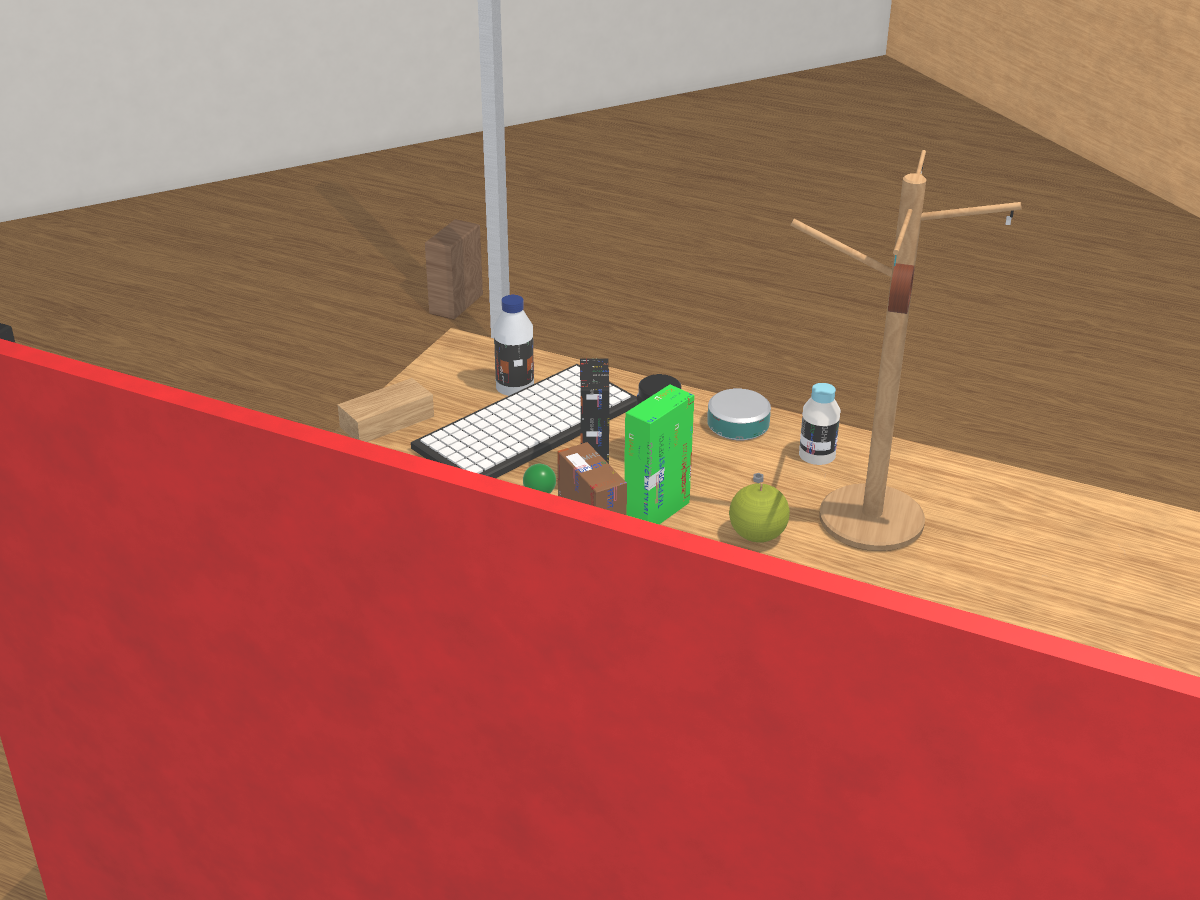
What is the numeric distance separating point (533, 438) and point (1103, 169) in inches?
130.84

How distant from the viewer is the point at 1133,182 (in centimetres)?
473.1

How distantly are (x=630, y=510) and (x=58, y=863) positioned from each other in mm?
776

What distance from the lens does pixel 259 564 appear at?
4.308 feet

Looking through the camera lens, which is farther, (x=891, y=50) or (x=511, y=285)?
(x=891, y=50)

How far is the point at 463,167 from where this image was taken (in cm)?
480.8

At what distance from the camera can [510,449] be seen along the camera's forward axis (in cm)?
204.0

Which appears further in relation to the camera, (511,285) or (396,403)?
(511,285)

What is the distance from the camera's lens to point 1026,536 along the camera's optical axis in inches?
75.40

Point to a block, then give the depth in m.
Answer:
(386, 410), 2.082 m

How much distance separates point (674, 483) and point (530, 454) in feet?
0.727

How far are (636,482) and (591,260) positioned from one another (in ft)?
8.087

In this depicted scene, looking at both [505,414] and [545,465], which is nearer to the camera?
[545,465]

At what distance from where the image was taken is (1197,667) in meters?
1.716

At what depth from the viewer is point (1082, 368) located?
3.813 meters

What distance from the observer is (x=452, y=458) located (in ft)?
6.633

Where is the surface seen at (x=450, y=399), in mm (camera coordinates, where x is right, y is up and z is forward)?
(-210, 71, 2174)

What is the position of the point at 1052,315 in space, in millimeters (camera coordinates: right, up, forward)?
(1180, 351, 4036)
